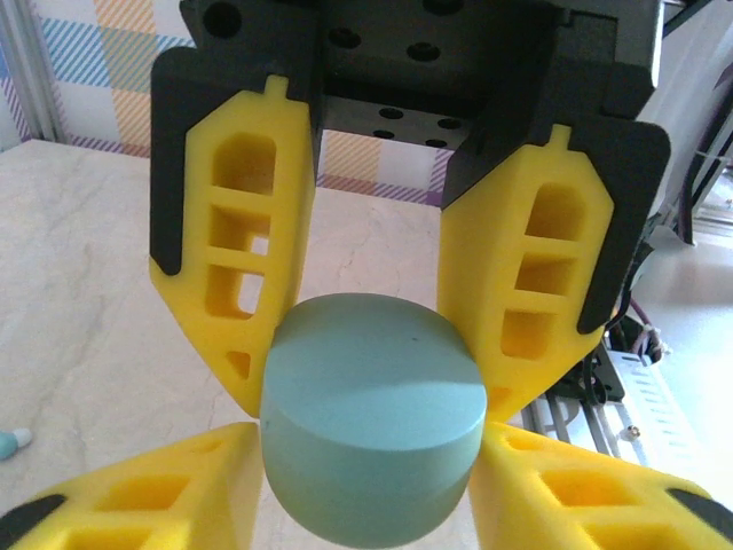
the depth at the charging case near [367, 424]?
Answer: 67 mm
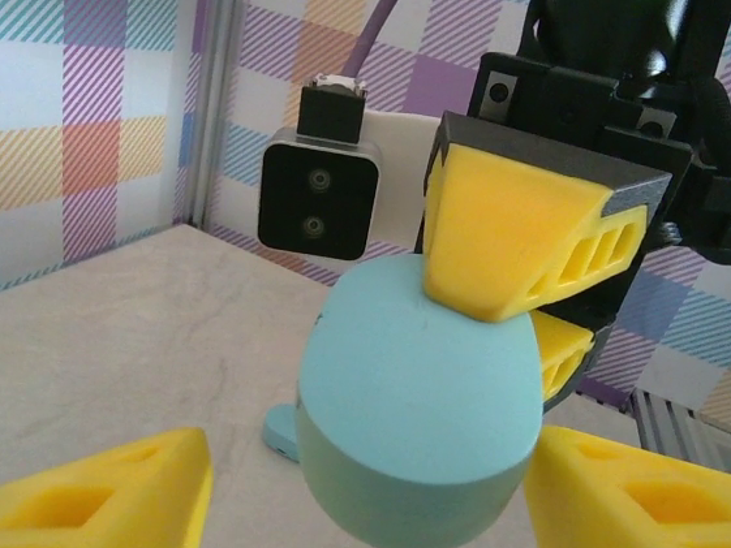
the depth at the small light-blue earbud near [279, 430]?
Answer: 446 mm
